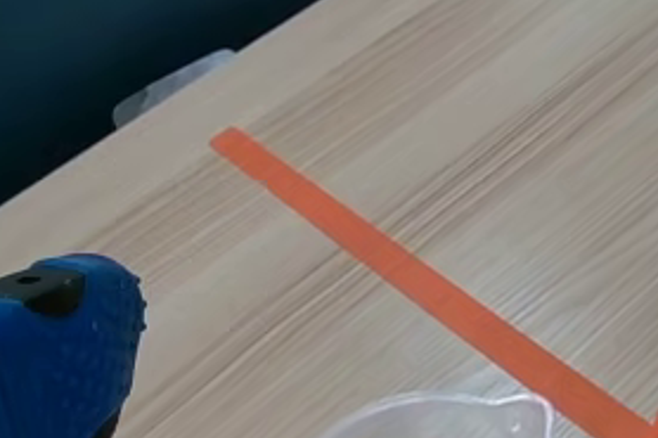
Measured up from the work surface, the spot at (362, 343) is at 0 millimetres.
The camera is 333 millimetres above the work surface.
